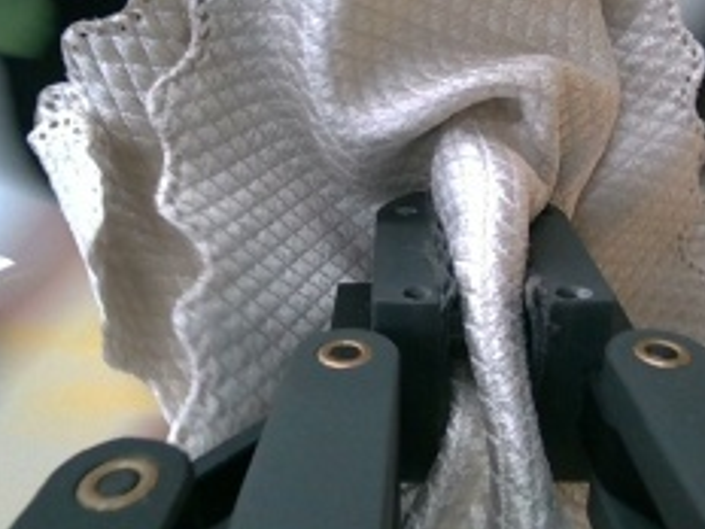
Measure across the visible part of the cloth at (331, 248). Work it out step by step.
Real size ≈ 10.5 cm
Endpoints: (106, 345), (693, 95)
Size in the image = √((693 - 106)² + (345 - 95)²) = 638 px
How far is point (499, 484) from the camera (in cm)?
7.7
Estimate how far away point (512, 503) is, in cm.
7.6
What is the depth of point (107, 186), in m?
0.10
